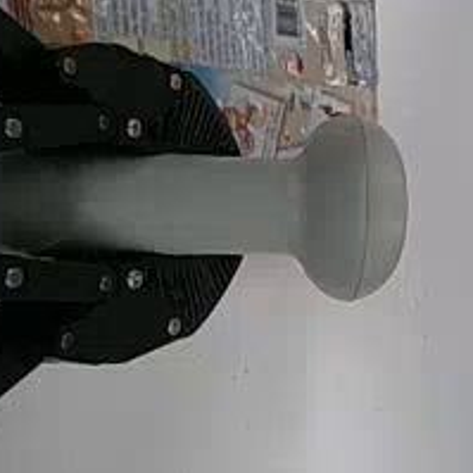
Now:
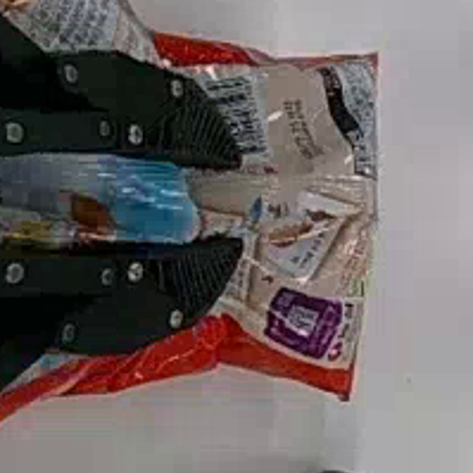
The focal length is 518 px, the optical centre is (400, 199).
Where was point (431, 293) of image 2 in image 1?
[451, 167]
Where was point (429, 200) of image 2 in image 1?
[447, 95]
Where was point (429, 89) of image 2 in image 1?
[445, 1]
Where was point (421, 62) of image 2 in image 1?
out of view
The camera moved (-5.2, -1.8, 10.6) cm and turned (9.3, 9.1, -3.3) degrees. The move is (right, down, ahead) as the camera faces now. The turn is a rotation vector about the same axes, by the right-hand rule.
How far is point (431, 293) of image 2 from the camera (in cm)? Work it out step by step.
In image 1: (451, 167)
Lens distortion: small
Corrected for the turn = (451, 167) rotated by (-9.3, -9.1, 3.3) degrees = (368, 252)
Disparity in x = 368 − 431 = -63 px
Pixels from centre = 368 − 400 = -32 px
Depth = (focal length × move right − pixels from centre × move ahead) / disparity = (518 × (-5.2) − (-32) × 10.6) / (-63) = (-2693.6 − (-339.2)) / (-63) = -2354.4 / (-63) = 37.4 cm
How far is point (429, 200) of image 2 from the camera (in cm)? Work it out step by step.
In image 1: (447, 95)
Lens distortion: small
Corrected for the turn = (447, 95) rotated by (-9.3, -9.1, 3.3) degrees = (368, 181)
Disparity in x = 368 − 429 = -61 px
Pixels from centre = 368 − 400 = -32 px
Depth = (focal length × move right − pixels from centre × move ahead) / disparity = (518 × (-5.2) − (-32) × 10.6) / (-61) = (-2693.6 − (-339.2)) / (-61) = -2354.4 / (-61) = 38.6 cm
